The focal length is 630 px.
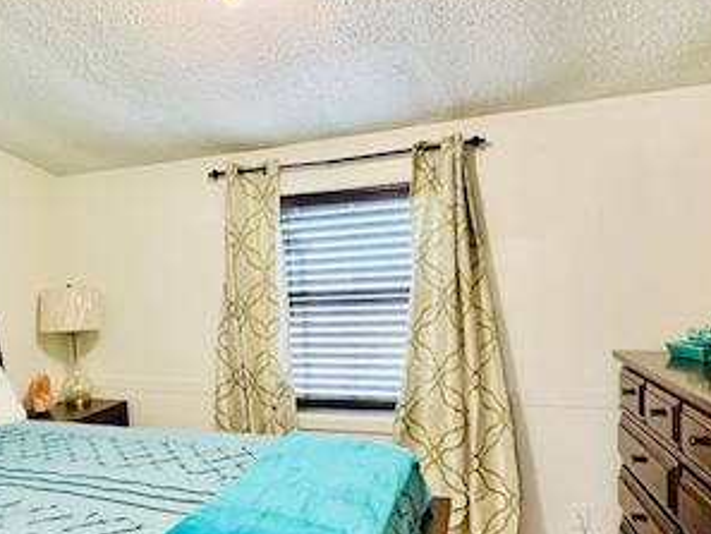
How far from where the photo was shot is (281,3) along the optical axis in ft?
7.62

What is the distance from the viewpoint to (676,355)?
111 inches

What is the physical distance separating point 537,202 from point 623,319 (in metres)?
0.66

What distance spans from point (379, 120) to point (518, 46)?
0.79m

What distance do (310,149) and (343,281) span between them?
2.46ft

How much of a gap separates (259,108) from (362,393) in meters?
1.62

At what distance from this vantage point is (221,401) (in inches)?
139

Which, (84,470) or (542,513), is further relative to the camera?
(542,513)

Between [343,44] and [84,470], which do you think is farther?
[343,44]

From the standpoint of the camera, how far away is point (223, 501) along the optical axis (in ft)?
5.58

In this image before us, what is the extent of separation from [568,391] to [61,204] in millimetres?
3152

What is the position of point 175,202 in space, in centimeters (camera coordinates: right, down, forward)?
(-111, -39, 371)

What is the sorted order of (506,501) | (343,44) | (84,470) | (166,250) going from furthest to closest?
(166,250) > (506,501) > (343,44) > (84,470)

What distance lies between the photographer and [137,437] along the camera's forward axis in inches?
97.4

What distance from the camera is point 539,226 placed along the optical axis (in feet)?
11.0

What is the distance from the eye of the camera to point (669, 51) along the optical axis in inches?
114

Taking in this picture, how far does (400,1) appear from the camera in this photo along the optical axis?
7.76 feet

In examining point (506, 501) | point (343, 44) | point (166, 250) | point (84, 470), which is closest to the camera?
point (84, 470)

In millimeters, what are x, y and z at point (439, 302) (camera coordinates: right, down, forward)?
(354, 186, 3248)

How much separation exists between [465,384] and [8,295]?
2.59 meters

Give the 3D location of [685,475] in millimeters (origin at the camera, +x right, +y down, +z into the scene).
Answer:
(991, 672, 2276)

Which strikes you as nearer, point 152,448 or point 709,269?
point 152,448

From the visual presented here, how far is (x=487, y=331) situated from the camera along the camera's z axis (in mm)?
3233
